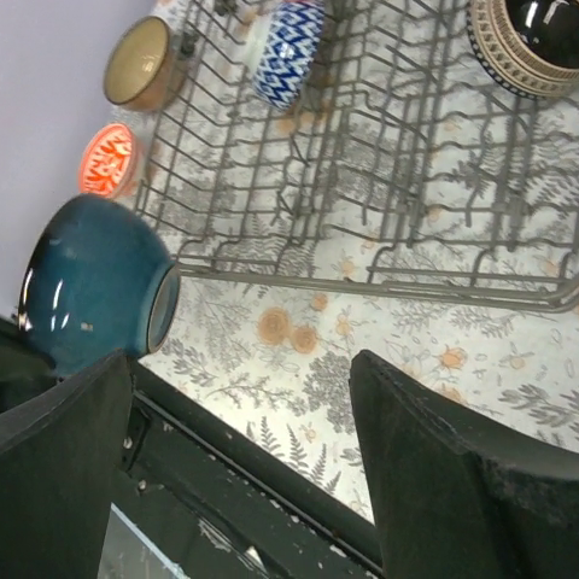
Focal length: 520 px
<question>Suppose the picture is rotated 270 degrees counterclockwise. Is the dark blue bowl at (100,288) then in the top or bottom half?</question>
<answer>Top</answer>
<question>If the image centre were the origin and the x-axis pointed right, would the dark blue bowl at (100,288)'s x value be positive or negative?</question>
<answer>Negative</answer>
